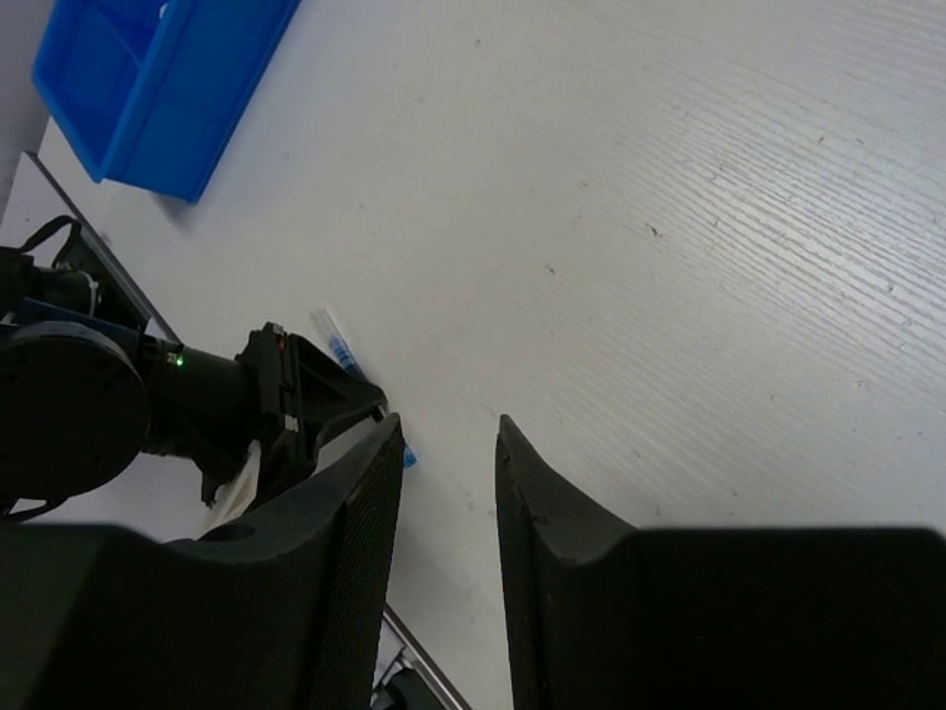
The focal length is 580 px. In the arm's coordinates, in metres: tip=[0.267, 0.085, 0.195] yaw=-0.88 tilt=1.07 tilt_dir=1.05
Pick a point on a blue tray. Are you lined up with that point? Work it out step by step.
Blue tray: pixel (145, 82)
Going straight down, the gripper lands at: (647, 420)
Gap right in the image: about -0.348 m
Gap up in the image: about 0.249 m
Image right, in the arm's axes = (cos(yaw), sin(yaw)) = (cos(-0.88), sin(-0.88)) = (0.637, -0.771)
Image up, in the arm's axes = (-sin(yaw), cos(yaw)) = (0.771, 0.637)
Move = gap right * image right + gap up * image up = -0.348 * (0.637, -0.771) + 0.249 * (0.771, 0.637) = (-0.030, 0.427) m
Target = tip + move = (0.267, 0.085) + (-0.030, 0.427) = (0.237, 0.512) m
Length of the move = sqrt((-0.030)^2 + 0.427^2) = 0.428 m
Lined up (within 0.02 m)? 0.428 >= 0.02, so no
